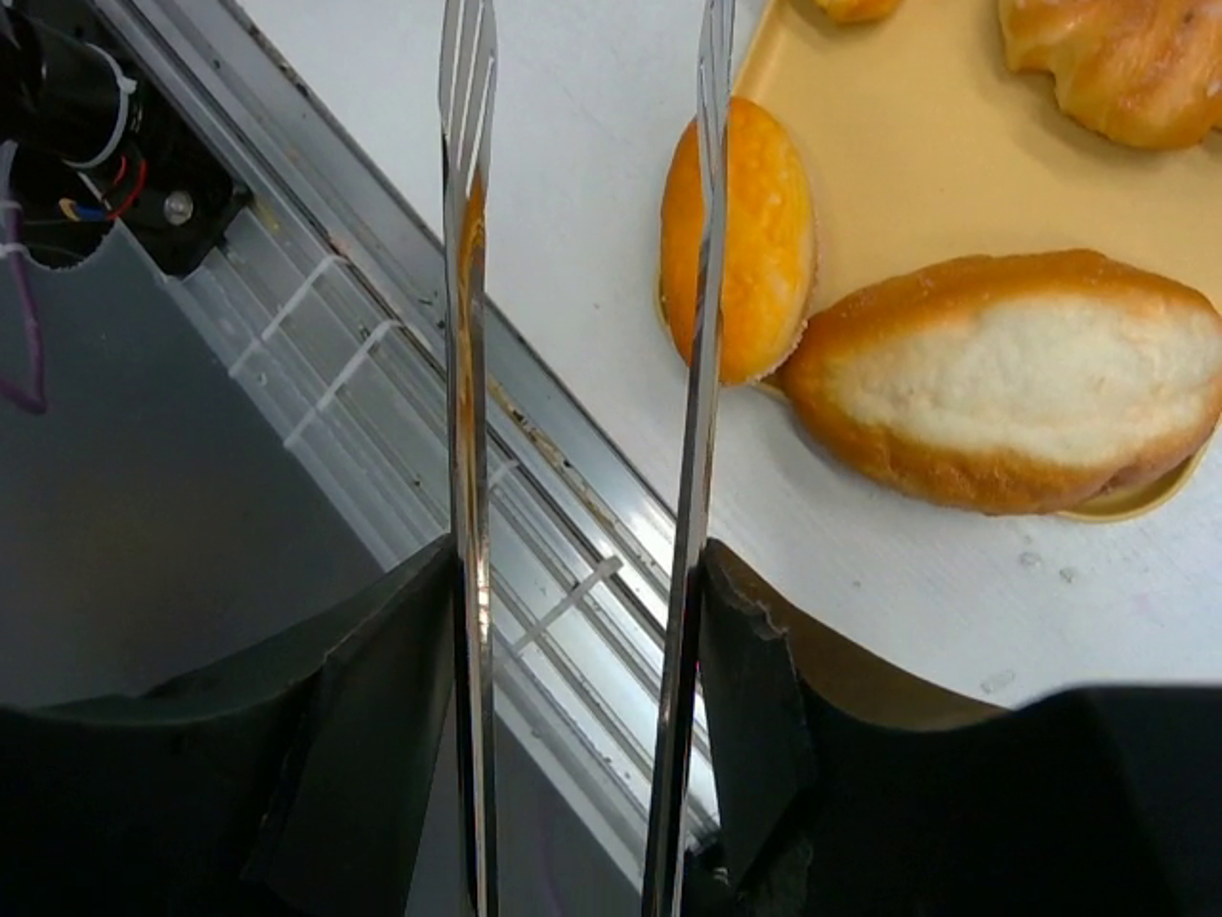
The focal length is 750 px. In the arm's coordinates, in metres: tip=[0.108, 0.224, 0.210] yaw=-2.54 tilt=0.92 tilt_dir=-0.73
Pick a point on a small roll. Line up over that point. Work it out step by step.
Small roll: pixel (739, 237)
Where the gripper would land: (731, 504)
Error right in the picture ~ 0.012 m
Error up in the picture ~ 0.101 m
Picture right, in the arm's axes = (cos(yaw), sin(yaw)) = (cos(-2.54), sin(-2.54)) = (-0.824, -0.566)
Picture up, in the arm's axes = (-sin(yaw), cos(yaw)) = (0.566, -0.824)
Move = error right * picture right + error up * picture up = 0.012 * (-0.824, -0.566) + 0.101 * (0.566, -0.824) = (0.047, -0.090) m
Target = tip + move = (0.108, 0.224) + (0.047, -0.090) = (0.155, 0.134) m
Distance to move = sqrt(0.047**2 + (-0.090)**2) = 0.102 m
Lined up before moving (within 0.02 m)? 0.102 >= 0.02, so no
